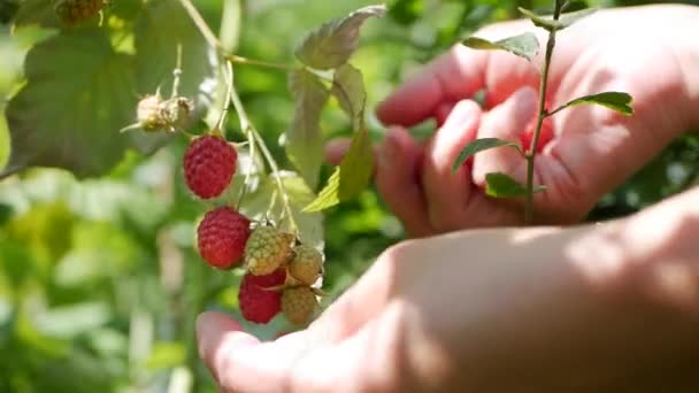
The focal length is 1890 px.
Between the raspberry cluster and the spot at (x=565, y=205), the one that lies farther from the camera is the spot at (x=565, y=205).
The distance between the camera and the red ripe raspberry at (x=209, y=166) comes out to 61.5cm.
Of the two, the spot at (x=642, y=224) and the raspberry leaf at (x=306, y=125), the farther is the raspberry leaf at (x=306, y=125).
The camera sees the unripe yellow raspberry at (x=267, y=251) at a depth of 59.5cm.
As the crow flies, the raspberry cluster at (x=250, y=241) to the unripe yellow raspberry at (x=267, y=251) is 0.9cm.
